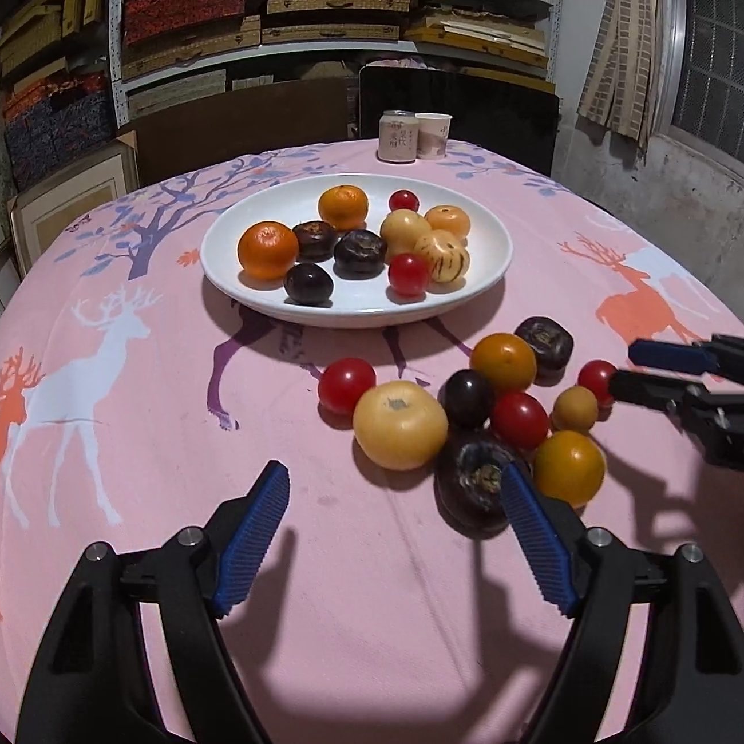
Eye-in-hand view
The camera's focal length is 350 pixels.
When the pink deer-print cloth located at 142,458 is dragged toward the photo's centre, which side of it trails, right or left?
left
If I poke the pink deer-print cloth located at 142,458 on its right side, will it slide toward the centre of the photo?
no
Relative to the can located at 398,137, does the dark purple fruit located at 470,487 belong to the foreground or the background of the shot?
the foreground
